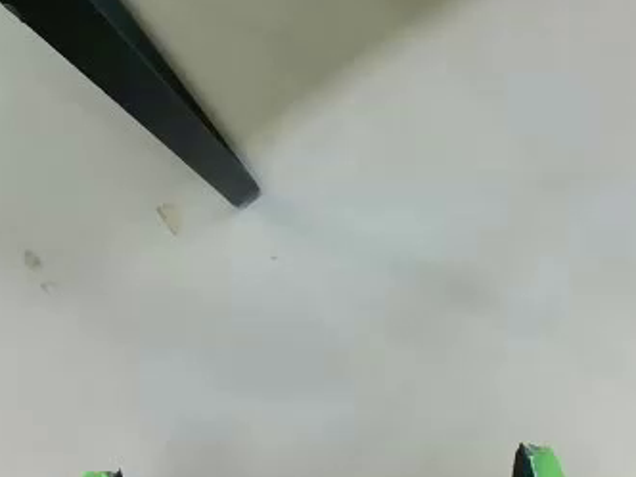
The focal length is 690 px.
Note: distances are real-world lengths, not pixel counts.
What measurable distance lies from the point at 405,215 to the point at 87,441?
14.7 centimetres

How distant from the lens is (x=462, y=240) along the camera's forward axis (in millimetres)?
244

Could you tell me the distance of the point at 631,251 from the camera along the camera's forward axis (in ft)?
0.773

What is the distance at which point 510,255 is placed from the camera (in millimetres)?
241

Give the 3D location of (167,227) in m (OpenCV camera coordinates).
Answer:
(-0.057, -0.005, 0.258)

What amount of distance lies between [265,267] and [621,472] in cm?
15.0

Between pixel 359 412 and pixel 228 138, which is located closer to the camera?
pixel 359 412

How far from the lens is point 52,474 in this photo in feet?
0.806

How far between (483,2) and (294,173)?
104mm

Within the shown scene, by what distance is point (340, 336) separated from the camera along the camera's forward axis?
243mm

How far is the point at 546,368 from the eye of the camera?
0.762 feet

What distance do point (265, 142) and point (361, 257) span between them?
5.8 cm

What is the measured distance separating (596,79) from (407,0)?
8.1 cm

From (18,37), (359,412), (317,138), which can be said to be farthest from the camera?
(18,37)

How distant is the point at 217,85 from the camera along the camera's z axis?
0.269 meters

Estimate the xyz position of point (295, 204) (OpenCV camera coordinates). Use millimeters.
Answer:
(-8, -13, 254)

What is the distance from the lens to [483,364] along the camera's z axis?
235mm

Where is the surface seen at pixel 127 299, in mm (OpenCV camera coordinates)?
(-72, 23, 255)

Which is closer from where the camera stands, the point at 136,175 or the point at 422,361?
the point at 422,361

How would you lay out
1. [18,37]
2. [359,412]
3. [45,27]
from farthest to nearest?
1. [18,37]
2. [359,412]
3. [45,27]

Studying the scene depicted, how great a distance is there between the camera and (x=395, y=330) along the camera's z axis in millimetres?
241

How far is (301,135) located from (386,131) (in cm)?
3.2
